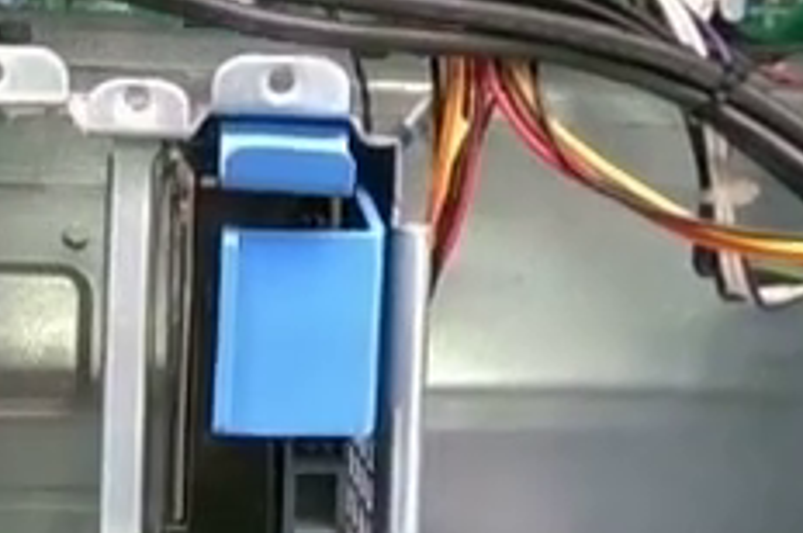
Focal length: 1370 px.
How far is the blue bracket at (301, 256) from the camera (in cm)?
17.4
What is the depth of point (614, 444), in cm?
34.2
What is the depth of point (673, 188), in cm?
33.7
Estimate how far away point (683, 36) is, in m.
0.275
